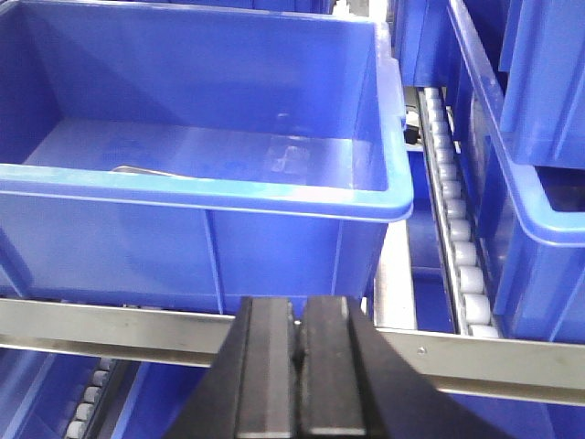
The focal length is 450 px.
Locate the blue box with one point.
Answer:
[275, 241]

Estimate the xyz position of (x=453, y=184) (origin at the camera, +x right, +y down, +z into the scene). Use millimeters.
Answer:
(217, -27, 607)

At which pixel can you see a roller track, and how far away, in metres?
(454, 220), 0.555 metres

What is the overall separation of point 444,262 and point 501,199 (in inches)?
5.00

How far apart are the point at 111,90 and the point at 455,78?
1.645 ft

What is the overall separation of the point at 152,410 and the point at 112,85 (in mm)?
544

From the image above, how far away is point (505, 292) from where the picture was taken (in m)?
0.41

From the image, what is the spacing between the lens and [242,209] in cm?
32.3

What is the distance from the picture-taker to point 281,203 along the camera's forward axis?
0.32 meters

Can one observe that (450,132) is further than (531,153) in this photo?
Yes

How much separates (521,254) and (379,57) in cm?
24.4

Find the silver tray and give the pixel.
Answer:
(138, 170)

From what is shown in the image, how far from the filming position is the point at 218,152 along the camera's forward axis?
63.9 cm

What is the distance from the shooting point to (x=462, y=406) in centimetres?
7.2

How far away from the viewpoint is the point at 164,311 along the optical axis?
0.43m

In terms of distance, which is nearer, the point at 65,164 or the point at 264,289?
the point at 264,289

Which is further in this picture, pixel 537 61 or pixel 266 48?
pixel 266 48

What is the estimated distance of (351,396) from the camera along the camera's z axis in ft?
0.27

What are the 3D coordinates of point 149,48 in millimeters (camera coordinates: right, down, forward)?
(-190, -208, 609)

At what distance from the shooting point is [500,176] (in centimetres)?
41.9
